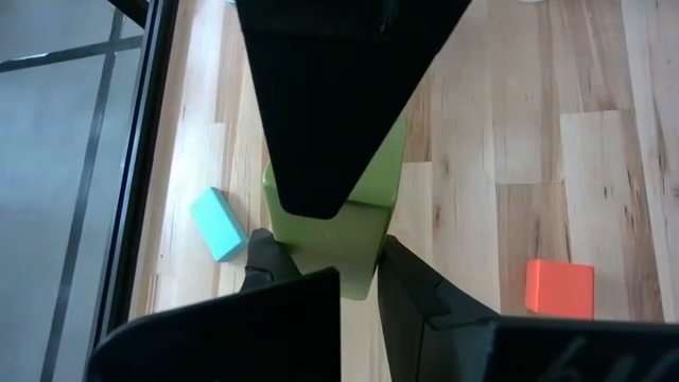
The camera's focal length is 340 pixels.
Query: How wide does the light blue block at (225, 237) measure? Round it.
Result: 0.03 meters
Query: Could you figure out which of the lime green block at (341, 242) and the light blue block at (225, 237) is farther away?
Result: the light blue block
